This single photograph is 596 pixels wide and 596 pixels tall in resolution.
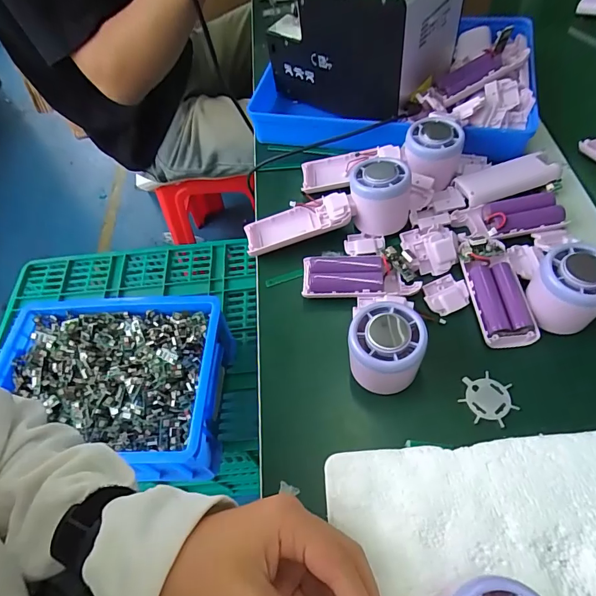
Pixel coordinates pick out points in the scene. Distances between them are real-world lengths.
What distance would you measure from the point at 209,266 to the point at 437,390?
642 mm

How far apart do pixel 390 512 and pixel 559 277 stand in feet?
0.697

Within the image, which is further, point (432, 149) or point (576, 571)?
point (432, 149)

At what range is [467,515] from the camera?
259mm

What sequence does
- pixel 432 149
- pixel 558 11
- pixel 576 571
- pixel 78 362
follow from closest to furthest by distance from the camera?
1. pixel 576 571
2. pixel 432 149
3. pixel 78 362
4. pixel 558 11

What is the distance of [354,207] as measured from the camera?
1.296 ft

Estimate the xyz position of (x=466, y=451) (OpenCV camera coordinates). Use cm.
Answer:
(11.9, 10.9, 28.1)

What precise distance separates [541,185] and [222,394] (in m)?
0.551

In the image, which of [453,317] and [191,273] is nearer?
[453,317]

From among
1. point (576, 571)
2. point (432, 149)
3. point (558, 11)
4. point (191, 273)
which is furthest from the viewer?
point (558, 11)

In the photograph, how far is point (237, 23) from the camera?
2.982 ft

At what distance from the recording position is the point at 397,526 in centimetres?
26.1

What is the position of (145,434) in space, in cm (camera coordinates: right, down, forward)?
(-22.5, 20.3, 61.1)

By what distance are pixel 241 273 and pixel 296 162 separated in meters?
0.405

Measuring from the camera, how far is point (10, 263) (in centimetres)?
190.5

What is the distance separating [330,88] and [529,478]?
17.52 inches

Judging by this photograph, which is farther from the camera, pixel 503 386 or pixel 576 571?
pixel 503 386

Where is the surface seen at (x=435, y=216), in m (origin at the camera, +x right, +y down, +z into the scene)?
(0.134, -0.078, 0.399)

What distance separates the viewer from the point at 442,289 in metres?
0.362

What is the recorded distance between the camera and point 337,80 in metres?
0.477

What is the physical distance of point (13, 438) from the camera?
30.4cm

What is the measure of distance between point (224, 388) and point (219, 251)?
30.5cm

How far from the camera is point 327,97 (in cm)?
50.4
